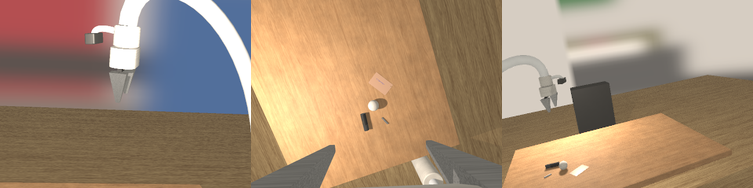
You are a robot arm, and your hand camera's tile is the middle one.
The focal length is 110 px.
### What's the range from the camera to the card at column 380, row 83?
17.0 in.

### Say the depth of point column 276, row 80.
16.7 in.

### distance camera the ball at column 373, row 105
15.7 in.

### How far back from the lens is the battery at column 364, row 121?
16.7 in.

